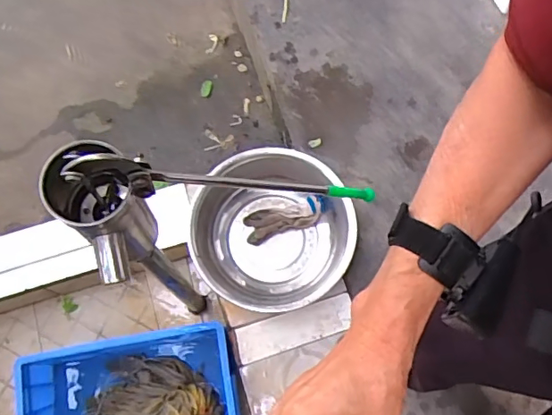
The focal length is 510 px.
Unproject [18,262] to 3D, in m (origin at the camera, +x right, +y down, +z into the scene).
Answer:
(-0.576, 0.123, 1.147)

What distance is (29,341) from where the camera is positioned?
121.1cm

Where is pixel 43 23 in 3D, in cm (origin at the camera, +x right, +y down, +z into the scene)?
(-67.1, -52.9, 147.8)

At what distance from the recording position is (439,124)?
4.213 feet

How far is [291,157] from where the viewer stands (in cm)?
115.5

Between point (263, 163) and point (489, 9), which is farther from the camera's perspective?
point (489, 9)

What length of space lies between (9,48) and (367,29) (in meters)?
0.99

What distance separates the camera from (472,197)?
33.3cm

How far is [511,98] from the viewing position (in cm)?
32.9

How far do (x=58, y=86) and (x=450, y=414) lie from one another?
129.9 cm

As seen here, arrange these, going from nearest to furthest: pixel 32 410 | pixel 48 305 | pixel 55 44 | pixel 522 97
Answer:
pixel 522 97
pixel 32 410
pixel 48 305
pixel 55 44

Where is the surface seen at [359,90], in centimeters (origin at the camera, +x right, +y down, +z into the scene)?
(21.0, -29.2, 128.7)

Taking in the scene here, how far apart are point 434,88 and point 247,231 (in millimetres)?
588

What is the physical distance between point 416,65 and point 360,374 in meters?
1.11

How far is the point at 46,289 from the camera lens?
119.5 centimetres

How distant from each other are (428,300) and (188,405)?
2.970 feet

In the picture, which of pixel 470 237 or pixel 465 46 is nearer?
pixel 470 237

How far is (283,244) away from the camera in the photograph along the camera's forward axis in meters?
1.20

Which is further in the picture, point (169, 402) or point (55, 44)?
point (55, 44)

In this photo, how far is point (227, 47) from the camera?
147.7 cm

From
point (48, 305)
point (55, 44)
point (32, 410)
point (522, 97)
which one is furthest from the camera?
point (55, 44)

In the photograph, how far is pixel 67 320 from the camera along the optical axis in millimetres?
1236

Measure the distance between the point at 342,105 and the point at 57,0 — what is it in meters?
0.90
